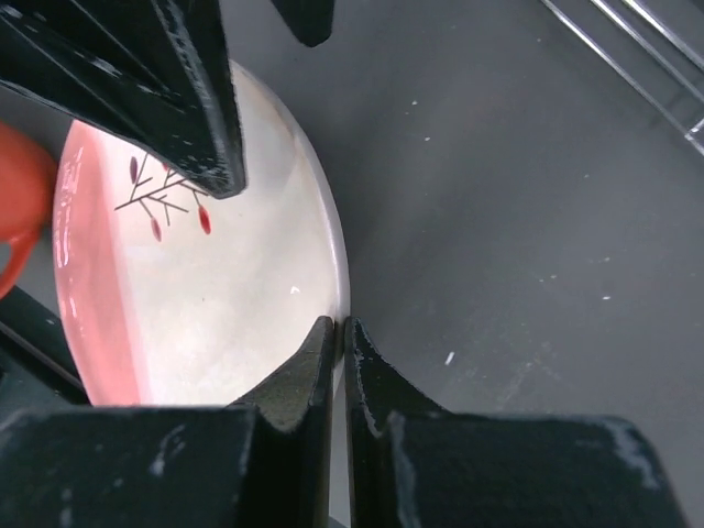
Need depth of the spot at x=376, y=305 from the camera. In centimeters, please.
Answer: 24.5 cm
How much more distant from the viewpoint is the spot at x=147, y=75 than the spot at x=70, y=490 (centimeters)?
Answer: 6.5 cm
The spot at x=133, y=240 — depth (centimeters)?
Answer: 22.2 cm
What depth would a depth sensor at the camera report for the spot at x=498, y=206 (centimeters)?
Answer: 23.6 cm
Give me the range from the camera to the spot at x=112, y=132. In centimeters, please.
Answer: 11.0 cm
What's the camera depth reading for the spot at x=581, y=306 (centimeters)?
Answer: 23.3 cm
Compute the norm of the vector from the spot at x=133, y=240 to the spot at x=498, y=206. In centimeters, please.
Answer: 19.5 cm
